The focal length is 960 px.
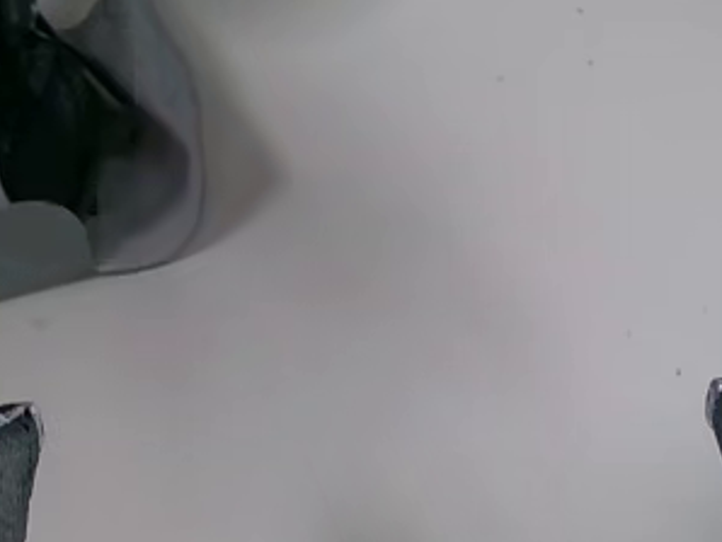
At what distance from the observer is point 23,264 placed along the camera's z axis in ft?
0.856

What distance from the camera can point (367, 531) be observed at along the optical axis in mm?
211

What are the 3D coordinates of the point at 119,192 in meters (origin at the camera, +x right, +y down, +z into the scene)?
(-0.072, -0.023, 0.287)

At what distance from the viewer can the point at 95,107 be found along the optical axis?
0.939ft

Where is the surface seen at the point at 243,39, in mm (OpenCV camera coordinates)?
(-45, -86, 370)

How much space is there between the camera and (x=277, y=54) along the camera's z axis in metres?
0.363

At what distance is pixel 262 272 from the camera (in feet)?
0.903

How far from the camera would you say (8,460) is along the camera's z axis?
3.51 inches

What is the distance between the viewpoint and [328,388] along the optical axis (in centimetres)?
24.3

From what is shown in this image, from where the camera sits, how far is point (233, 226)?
0.290m

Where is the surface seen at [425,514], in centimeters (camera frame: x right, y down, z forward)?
(1.4, 5.5, 21.4)

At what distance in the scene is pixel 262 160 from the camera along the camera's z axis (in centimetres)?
31.5
